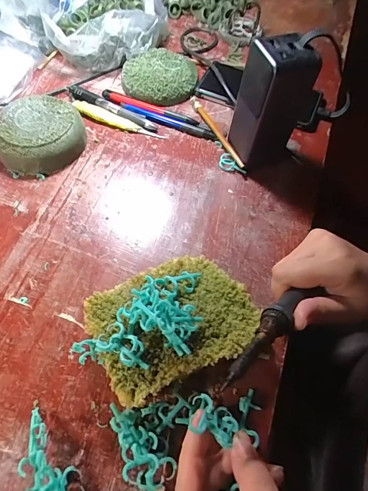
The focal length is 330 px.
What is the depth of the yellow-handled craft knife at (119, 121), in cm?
43.2
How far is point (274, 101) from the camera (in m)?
0.325
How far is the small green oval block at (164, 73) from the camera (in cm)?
46.8
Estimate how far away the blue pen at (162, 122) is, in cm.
43.3
